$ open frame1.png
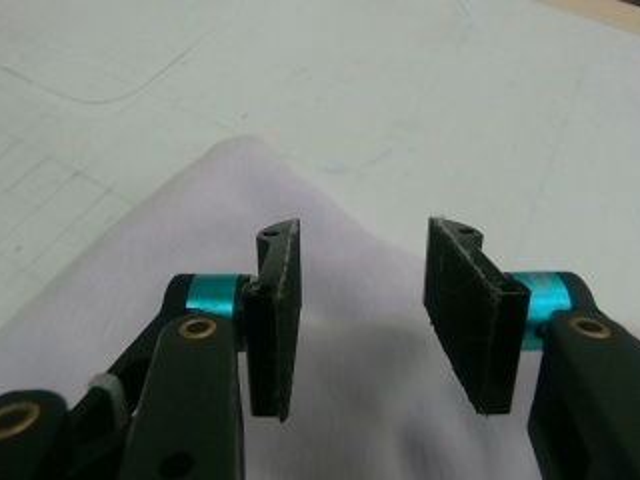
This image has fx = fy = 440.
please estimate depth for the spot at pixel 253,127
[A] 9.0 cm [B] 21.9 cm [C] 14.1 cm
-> B
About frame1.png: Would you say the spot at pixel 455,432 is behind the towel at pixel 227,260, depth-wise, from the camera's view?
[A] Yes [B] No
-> B
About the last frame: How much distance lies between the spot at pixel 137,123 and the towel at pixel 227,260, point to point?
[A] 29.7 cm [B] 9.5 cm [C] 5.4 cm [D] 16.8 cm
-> B
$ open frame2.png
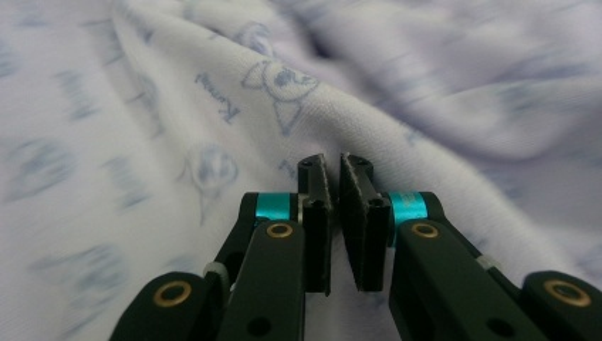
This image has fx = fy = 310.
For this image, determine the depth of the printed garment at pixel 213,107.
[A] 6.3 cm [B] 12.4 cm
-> B
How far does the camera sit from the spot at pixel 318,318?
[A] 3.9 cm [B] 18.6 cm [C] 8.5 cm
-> C
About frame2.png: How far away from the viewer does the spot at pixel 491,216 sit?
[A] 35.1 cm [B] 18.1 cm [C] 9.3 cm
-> C
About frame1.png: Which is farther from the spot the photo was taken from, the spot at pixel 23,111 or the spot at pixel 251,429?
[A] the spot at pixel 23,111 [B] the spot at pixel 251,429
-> A
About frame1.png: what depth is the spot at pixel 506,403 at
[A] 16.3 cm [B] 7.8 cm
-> B
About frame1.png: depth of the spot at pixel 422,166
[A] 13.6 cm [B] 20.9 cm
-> B
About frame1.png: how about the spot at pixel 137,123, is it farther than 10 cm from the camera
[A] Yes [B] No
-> A
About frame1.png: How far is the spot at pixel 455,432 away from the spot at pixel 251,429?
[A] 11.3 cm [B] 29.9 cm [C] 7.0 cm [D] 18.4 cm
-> C
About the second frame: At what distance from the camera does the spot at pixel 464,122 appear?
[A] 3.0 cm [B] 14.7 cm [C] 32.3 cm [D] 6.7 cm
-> B
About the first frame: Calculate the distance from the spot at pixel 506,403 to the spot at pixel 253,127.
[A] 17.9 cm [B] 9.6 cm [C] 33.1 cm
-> A
